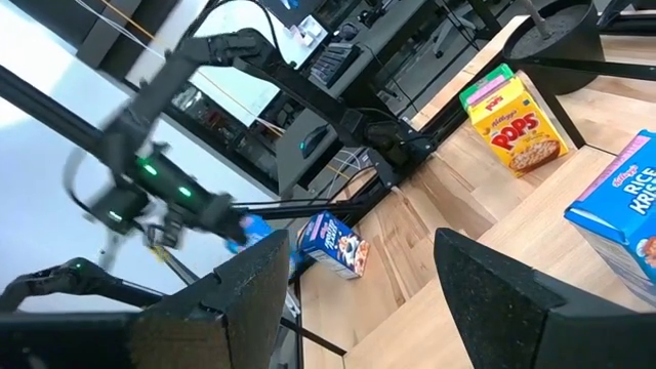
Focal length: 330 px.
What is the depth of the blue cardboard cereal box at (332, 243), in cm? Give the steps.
Physical size ≈ 13.4 cm
Opposite edges: (306, 225), (365, 265)
Size in pixels = √((365 - 306)² + (265 - 225)²) = 71 px
Depth = focal length · physical size / size in pixels = 330 · 13.4 / 71 = 62.3 cm
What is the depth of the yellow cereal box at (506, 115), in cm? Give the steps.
Physical size ≈ 14.3 cm
Opposite edges: (481, 80), (541, 164)
Size in pixels = √((541 - 481)² + (164 - 80)²) = 103 px
Depth = focal length · physical size / size in pixels = 330 · 14.3 / 103 = 45.8 cm
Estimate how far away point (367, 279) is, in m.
0.59
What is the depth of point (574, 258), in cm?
31.1
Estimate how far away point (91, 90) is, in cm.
314.2
